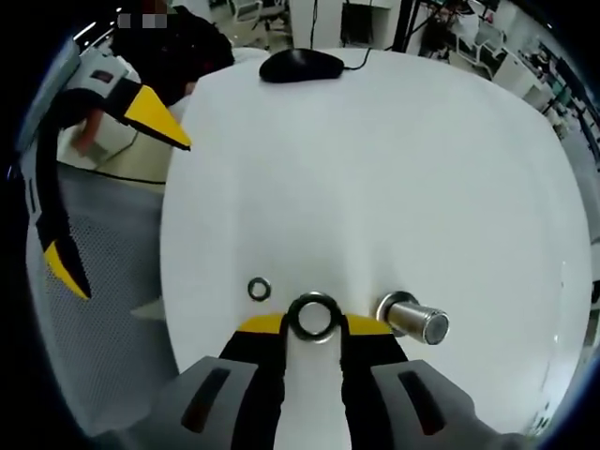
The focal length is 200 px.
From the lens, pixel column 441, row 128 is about 17.6 centimeters away.
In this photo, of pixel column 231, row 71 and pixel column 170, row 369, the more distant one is pixel column 231, row 71.
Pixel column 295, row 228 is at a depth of 15.8 centimeters.
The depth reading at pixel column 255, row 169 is 17.4 centimeters.
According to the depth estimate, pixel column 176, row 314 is 14.6 centimeters from the camera.
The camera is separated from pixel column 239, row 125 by 19.2 centimeters.
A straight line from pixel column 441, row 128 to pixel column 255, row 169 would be 21.8 centimeters long.
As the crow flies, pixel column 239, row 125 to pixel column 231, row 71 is 15.3 centimeters.
